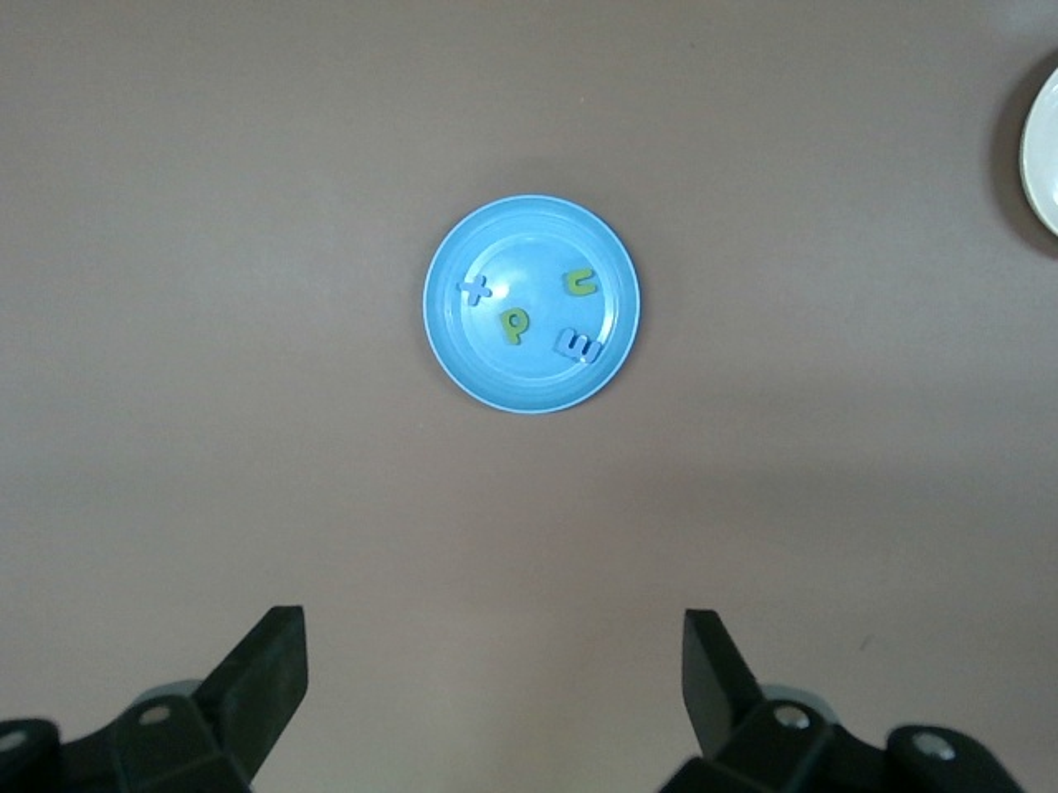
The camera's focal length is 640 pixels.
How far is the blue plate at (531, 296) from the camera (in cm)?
58.4
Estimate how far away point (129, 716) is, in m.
0.10
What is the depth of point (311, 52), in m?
0.59
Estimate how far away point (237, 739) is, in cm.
11.7
